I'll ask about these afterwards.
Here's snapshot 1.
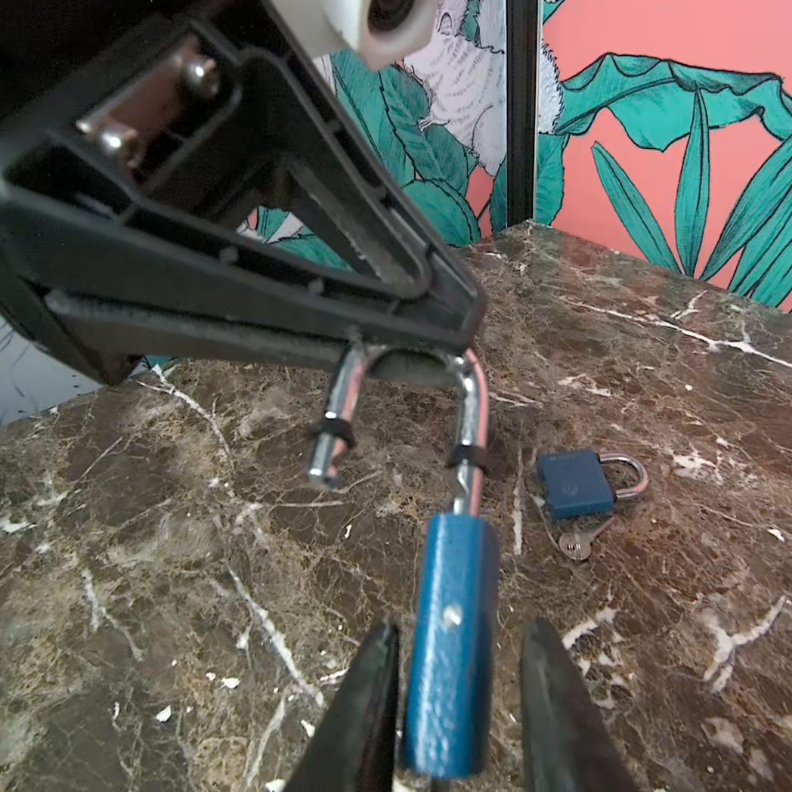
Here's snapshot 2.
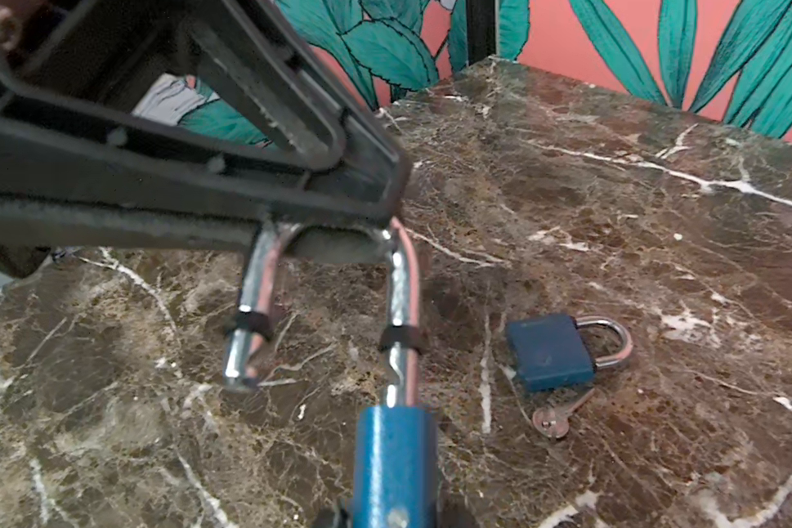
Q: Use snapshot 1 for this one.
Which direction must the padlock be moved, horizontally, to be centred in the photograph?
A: left
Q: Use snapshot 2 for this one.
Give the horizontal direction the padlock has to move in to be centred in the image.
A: left
